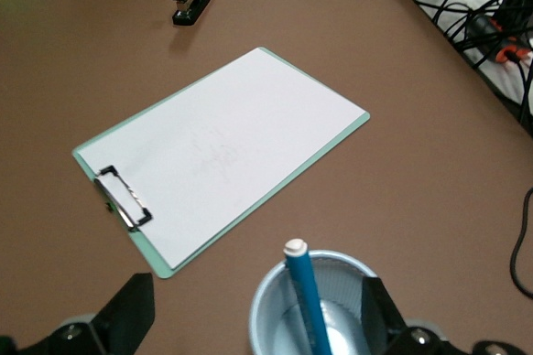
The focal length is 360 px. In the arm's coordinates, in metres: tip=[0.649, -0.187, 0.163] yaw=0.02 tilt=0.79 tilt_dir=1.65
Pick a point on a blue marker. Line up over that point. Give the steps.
Blue marker: at (309, 315)
Going straight down, the gripper lands at: (282, 345)
Error right in the picture ≈ 0.022 m
Error up in the picture ≈ 0.008 m
Picture right, in the arm's axes = (cos(yaw), sin(yaw)) = (cos(0.02), sin(0.02)) = (1.000, 0.020)
Picture up, in the arm's axes = (-sin(yaw), cos(yaw)) = (-0.020, 1.000)
Move = error right · picture right + error up · picture up = 0.022 · (1.000, 0.020) + 0.008 · (-0.020, 1.000) = (0.022, 0.008) m
New position = tip + move = (0.649, -0.187) + (0.022, 0.008) = (0.671, -0.179) m
Distance to move = √(0.022² + 0.008²) = 0.023 m
Lined up already (within 0.02 m)? 0.023 ≥ 0.02, so no
